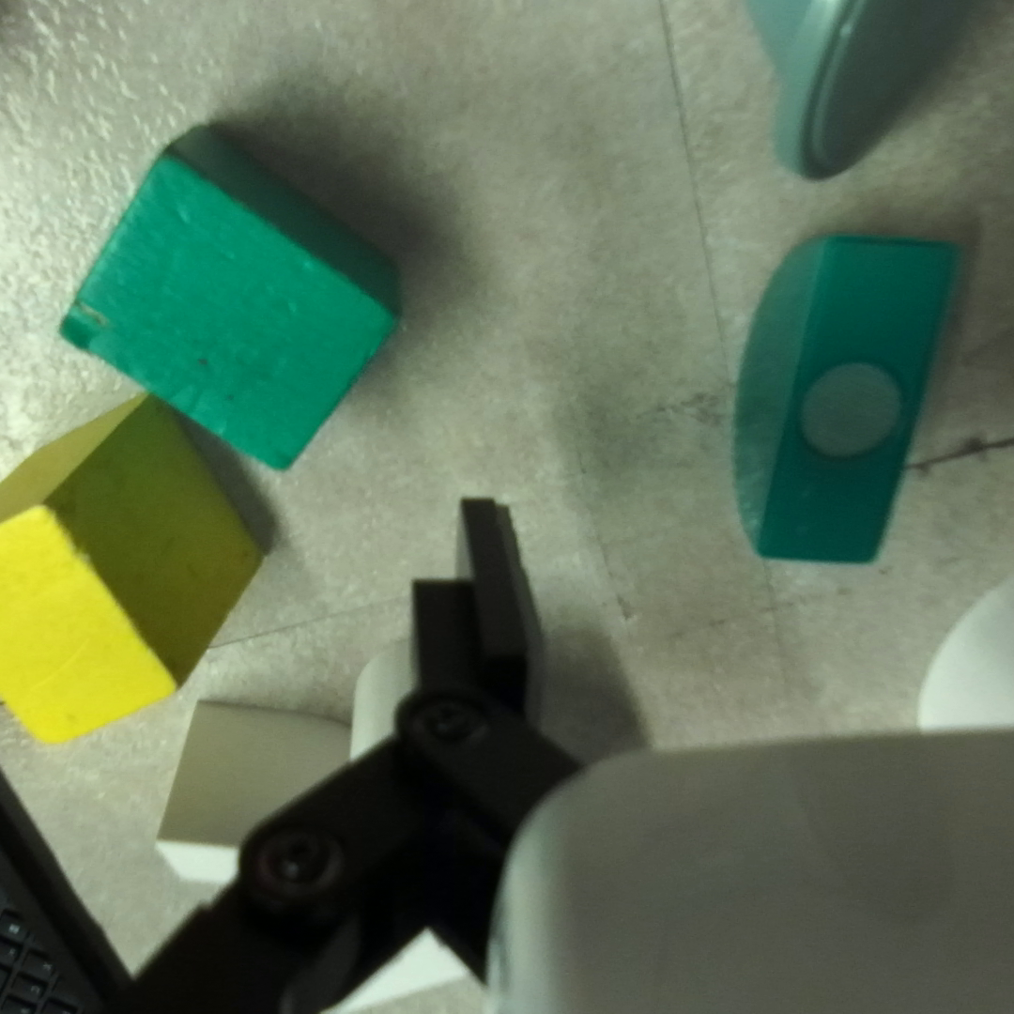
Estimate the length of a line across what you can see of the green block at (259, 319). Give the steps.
Real size ~ 4.0 cm
Edges: (120, 221), (350, 384)
Size in the image = sqrt((350 - 120)**2 + (384 - 221)**2) = 282 px
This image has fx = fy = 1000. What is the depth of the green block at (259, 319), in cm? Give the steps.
Distance = focal length * real size / size in the image = 1000 * 4.0 / 282 = 14.2 cm
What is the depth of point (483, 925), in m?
0.110
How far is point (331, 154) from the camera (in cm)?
16.5
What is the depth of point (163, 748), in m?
0.222
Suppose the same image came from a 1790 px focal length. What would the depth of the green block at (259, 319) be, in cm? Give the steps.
Distance = focal length * real size / size in the image = 1790 * 4.0 / 282 = 25.4 cm
